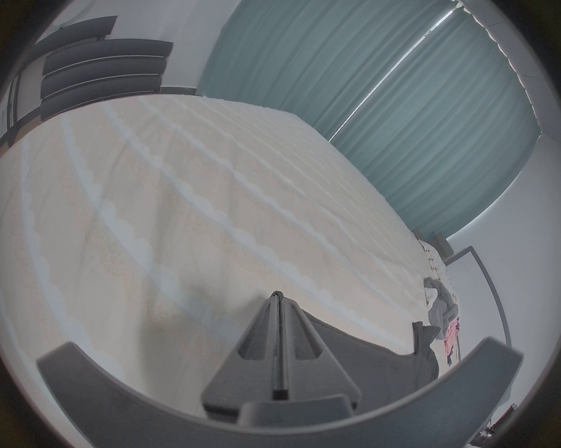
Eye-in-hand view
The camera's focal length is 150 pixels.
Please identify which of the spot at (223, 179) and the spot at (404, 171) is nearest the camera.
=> the spot at (223, 179)
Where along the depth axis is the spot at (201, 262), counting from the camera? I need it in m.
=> 0.112 m
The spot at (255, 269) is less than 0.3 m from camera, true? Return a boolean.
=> true
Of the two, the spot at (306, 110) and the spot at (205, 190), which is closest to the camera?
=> the spot at (205, 190)
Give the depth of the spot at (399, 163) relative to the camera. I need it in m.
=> 1.073 m
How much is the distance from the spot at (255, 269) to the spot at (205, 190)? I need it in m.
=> 0.099 m
